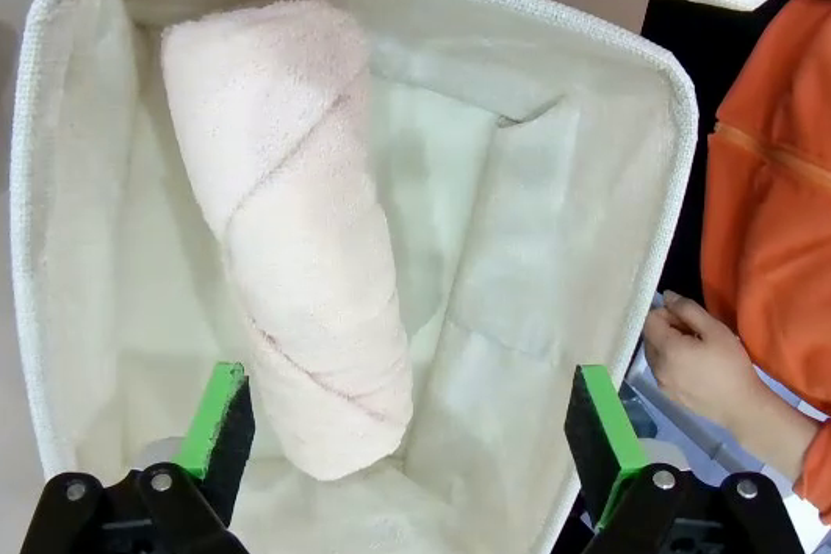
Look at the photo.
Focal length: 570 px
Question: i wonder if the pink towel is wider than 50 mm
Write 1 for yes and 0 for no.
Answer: 1

